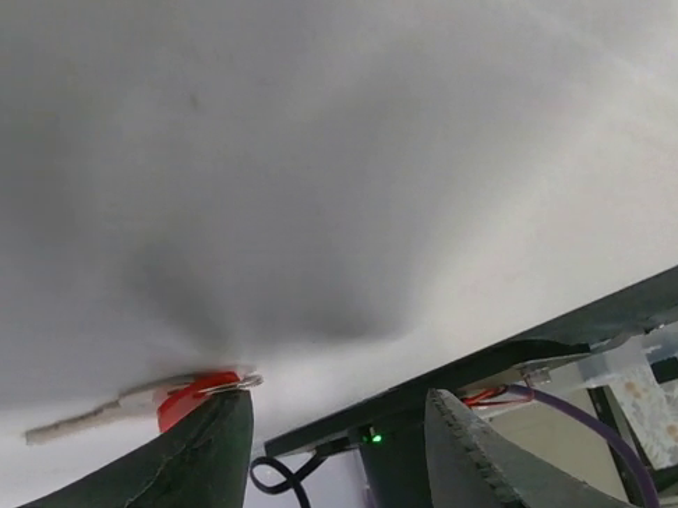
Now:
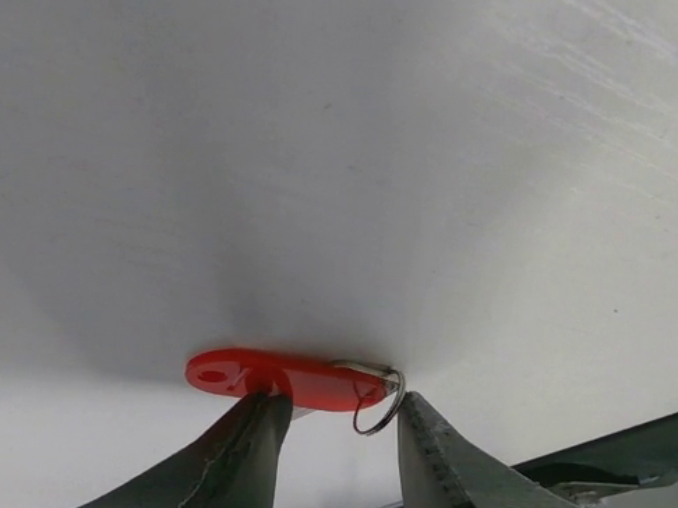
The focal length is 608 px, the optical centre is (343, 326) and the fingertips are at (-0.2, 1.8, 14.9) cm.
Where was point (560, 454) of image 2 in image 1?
[518, 335]
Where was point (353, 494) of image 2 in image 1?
[277, 412]
